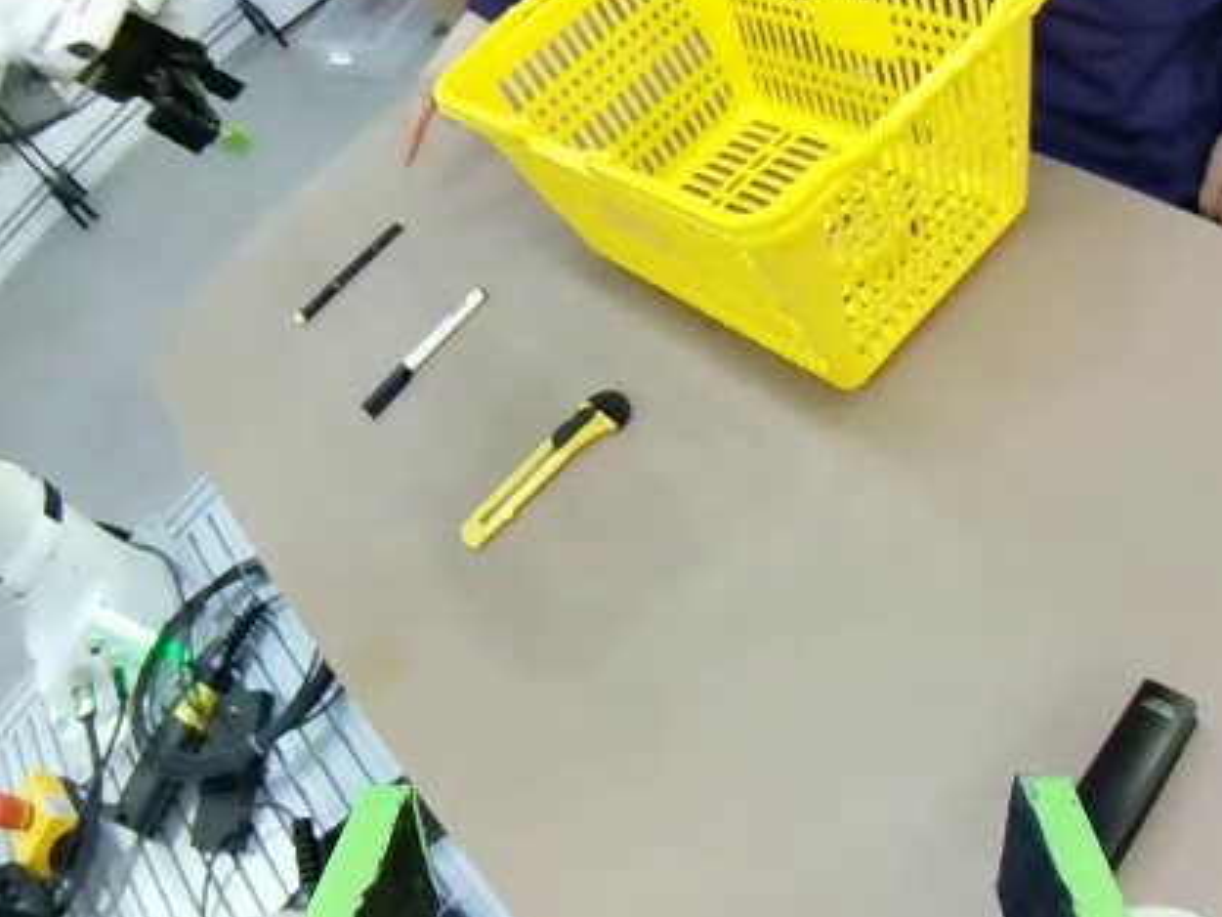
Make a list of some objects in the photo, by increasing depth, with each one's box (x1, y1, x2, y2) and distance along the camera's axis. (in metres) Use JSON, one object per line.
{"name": "black cylindrical object", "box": [1078, 680, 1199, 867], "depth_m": 0.436}
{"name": "yellow utility knife", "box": [460, 390, 633, 551], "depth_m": 0.713}
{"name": "black cylindrical object", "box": [111, 688, 205, 838], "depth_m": 0.850}

